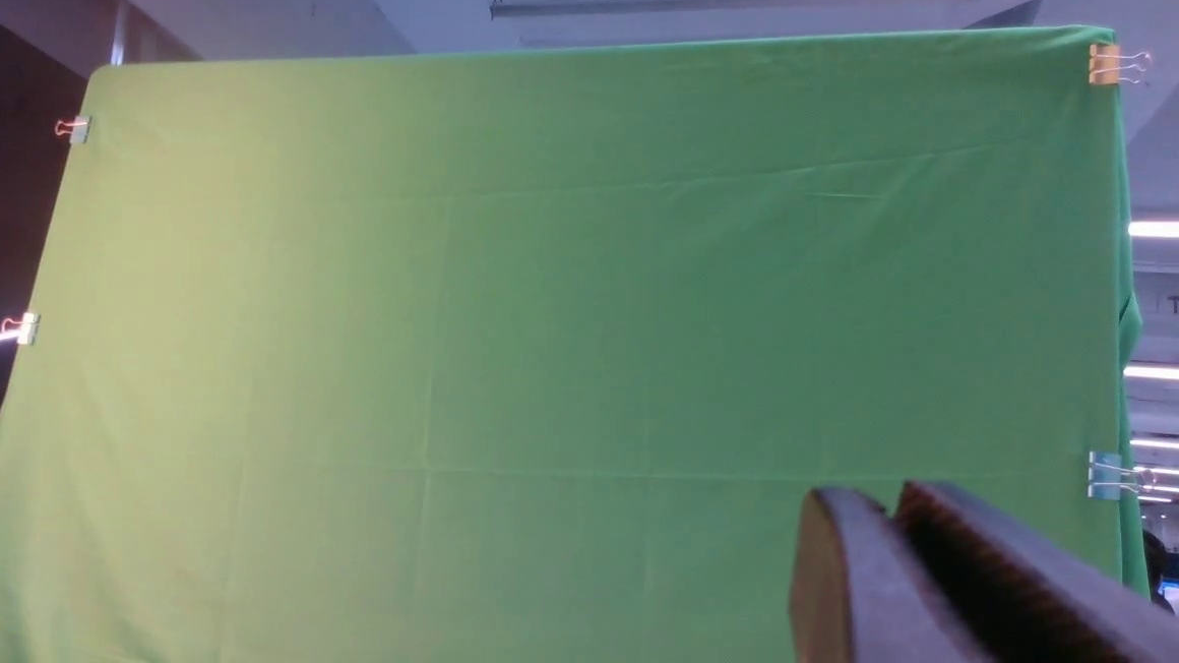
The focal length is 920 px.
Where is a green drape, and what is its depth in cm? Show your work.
Pixel: (539, 337)
Edge pixels: (10, 381), (1136, 336)
Size in the image = sqrt((1136 - 10)^2 + (381 - 336)^2) = 1127 px
Physical size: about 99.9 cm
Distance from the camera = focal length * physical size / size in the image = 920 * 99.9 / 1127 = 81.6 cm
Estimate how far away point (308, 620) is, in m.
0.79
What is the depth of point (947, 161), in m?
0.72
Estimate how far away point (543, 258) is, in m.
0.80
